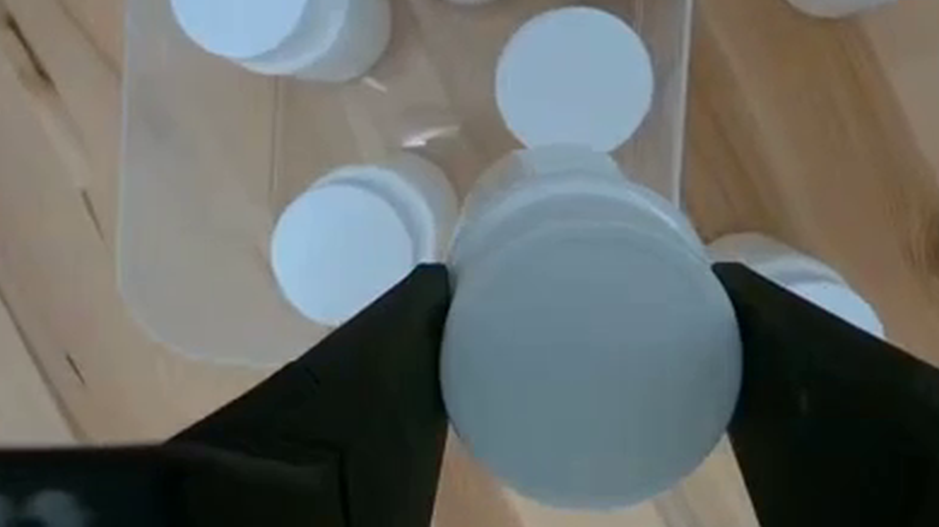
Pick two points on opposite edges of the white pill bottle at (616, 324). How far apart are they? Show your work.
Real size ~ 3.3 cm
Opposite edges: (446, 324), (735, 324)
Apparent size = 735 - 446 = 289 px
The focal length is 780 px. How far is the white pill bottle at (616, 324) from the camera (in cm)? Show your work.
Distance = focal length * real size / apparent size = 780 * 3.3 / 289 = 8.9 cm
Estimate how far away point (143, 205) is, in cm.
26.9
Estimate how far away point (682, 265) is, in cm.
8.9
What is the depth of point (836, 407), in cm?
7.1
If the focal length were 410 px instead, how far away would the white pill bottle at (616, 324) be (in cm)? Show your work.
Distance = focal length * real size / apparent size = 410 * 3.3 / 289 = 4.7 cm
